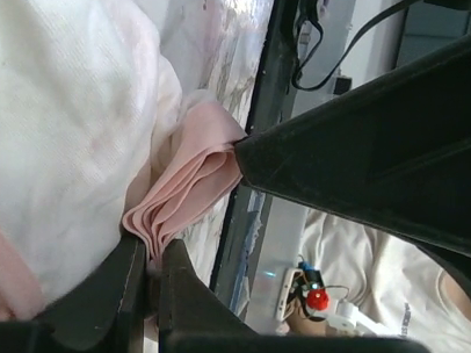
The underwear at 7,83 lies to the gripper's left.
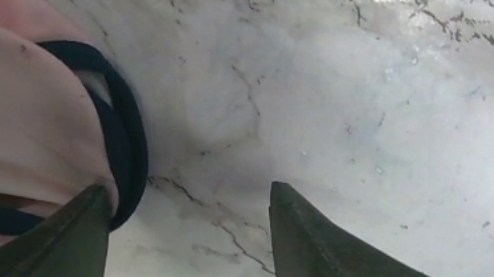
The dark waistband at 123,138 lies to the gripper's left.
